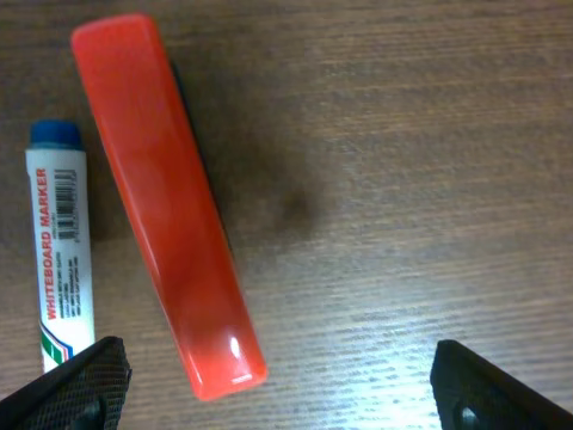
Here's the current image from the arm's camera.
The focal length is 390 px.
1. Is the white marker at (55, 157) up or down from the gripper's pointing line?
You'd move up.
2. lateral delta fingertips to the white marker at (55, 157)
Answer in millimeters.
It comes to 66mm left.
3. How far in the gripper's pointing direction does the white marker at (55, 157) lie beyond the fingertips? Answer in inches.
About 1.4in, forward only.
